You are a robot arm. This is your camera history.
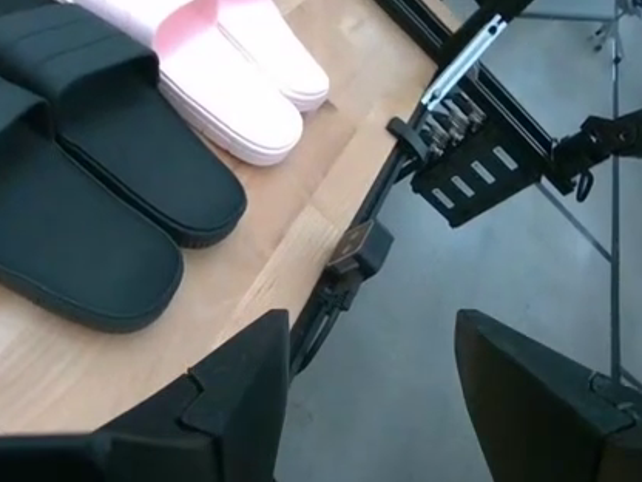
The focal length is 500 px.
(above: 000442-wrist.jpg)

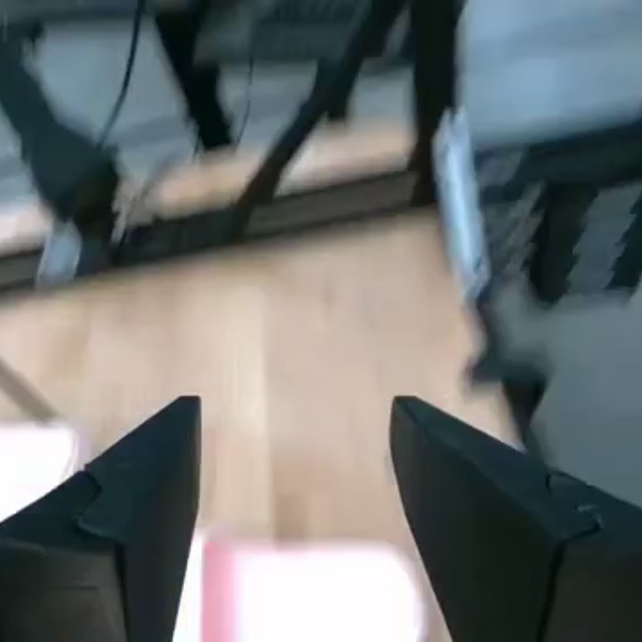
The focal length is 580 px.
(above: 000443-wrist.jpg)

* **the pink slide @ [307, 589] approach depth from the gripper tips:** 197 millimetres
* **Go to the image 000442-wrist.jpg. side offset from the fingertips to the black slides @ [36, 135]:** 189 millimetres to the left
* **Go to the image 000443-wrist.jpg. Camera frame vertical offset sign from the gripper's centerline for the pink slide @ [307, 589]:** down
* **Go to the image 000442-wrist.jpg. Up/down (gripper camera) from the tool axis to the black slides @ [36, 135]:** up
